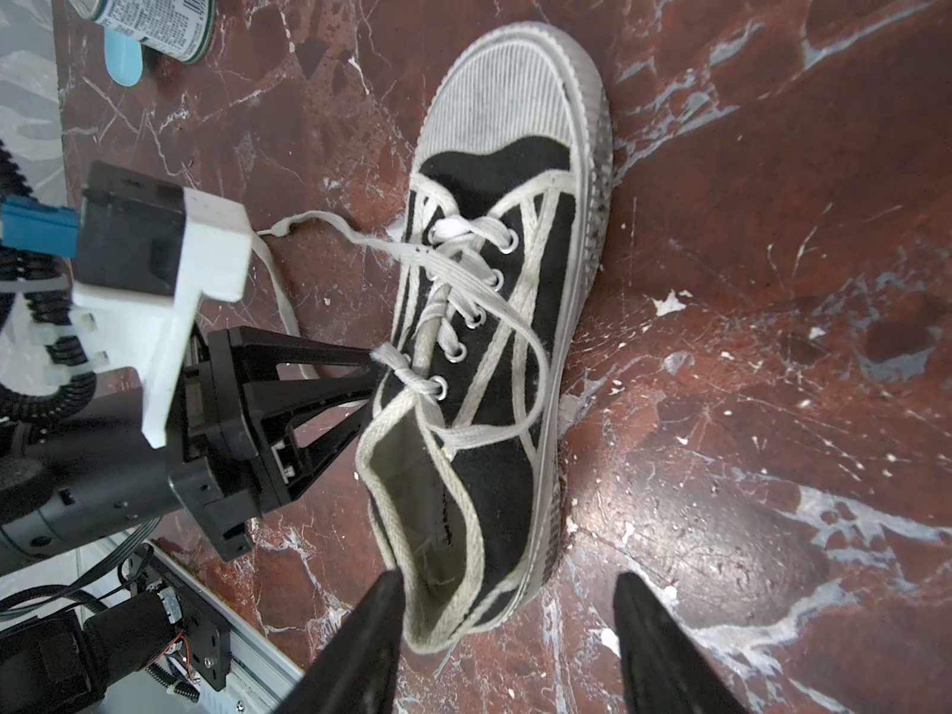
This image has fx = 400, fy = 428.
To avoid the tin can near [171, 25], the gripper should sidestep right.
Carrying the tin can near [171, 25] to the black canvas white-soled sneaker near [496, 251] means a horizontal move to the right in the frame.
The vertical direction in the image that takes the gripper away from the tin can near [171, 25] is down.
